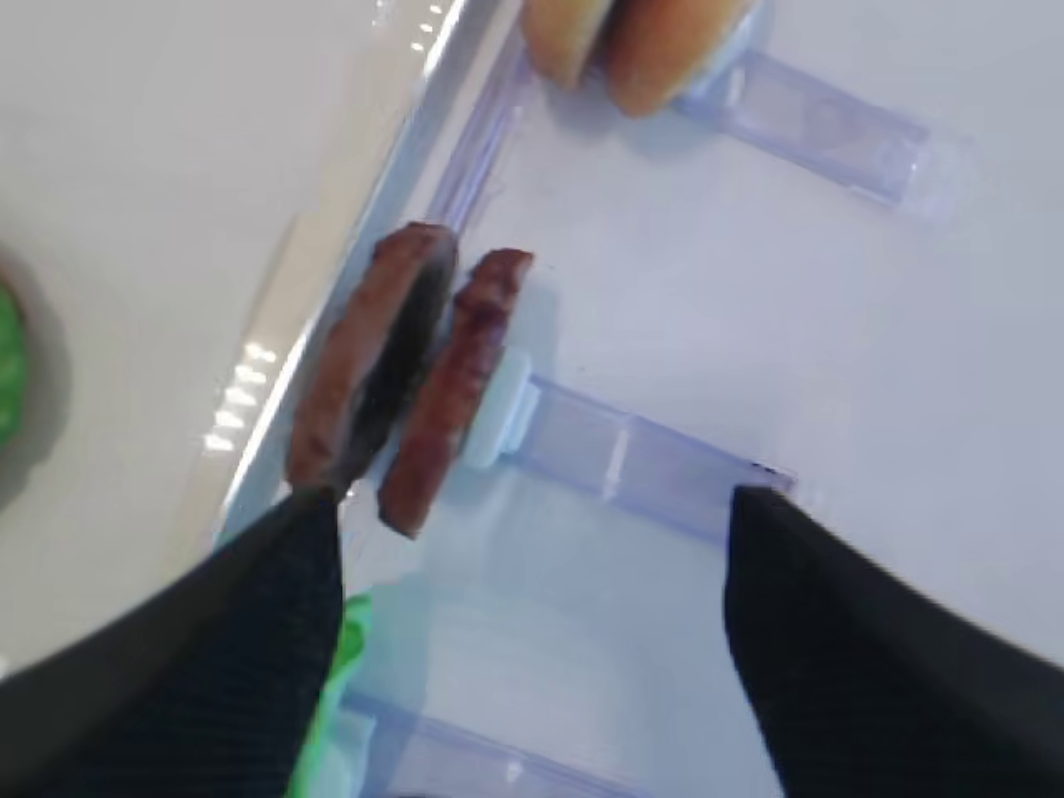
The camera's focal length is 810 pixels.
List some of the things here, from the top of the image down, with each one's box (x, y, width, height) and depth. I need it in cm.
1. clear plastic tube: [426, 30, 106, 206]; 30.5 cm
2. clear plastic tube: [675, 52, 294, 169]; 31.5 cm
3. green round object: [0, 284, 28, 160]; 27.3 cm
4. clear plastic tube: [514, 379, 279, 163]; 30.3 cm

